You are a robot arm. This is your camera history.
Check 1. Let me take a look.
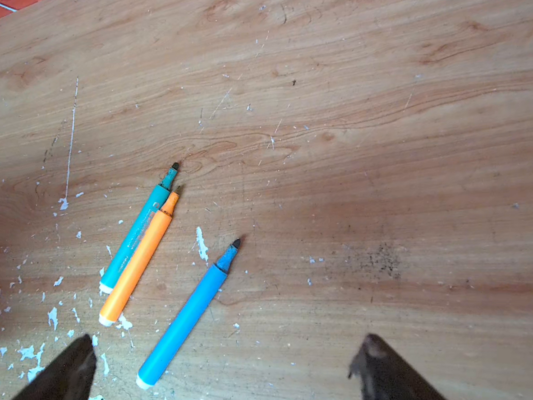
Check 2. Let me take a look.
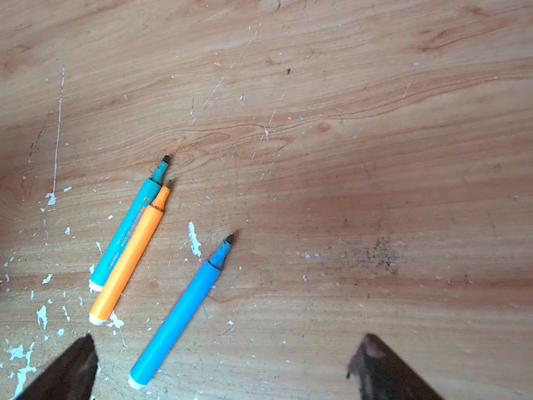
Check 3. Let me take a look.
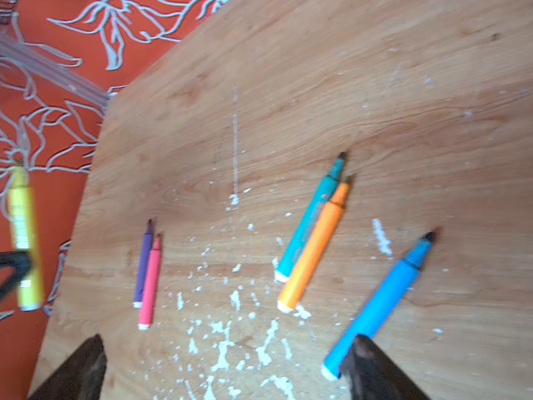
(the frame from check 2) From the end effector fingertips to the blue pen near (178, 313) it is 5.4 inches.
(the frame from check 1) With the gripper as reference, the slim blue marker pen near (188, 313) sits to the left.
